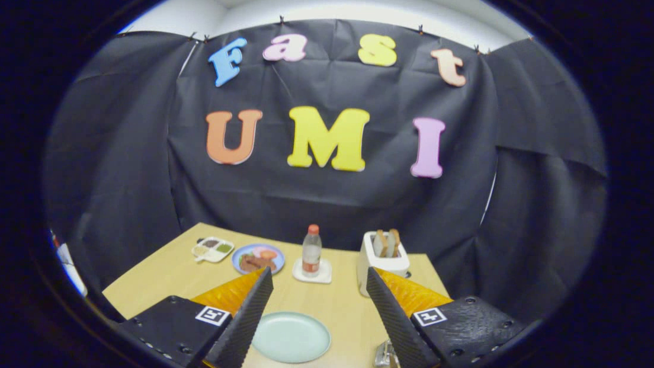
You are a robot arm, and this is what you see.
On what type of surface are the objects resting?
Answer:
A light wooden tabletop.
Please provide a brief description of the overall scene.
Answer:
A two-fingered gripper extends over a light wooden table holding several plates, a bottle and a white toaster with bread in it. Behind the table hangs a black cloth backdrop decorated with large colourful letters that read "Fast UMI".
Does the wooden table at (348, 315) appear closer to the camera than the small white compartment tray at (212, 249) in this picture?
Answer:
Yes.
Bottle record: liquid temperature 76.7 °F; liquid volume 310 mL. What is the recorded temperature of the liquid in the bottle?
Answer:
The recorded temperature of the liquid in the bottle is 76.7 °F.
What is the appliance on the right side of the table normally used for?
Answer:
It is normally used for toasting slices of bread.
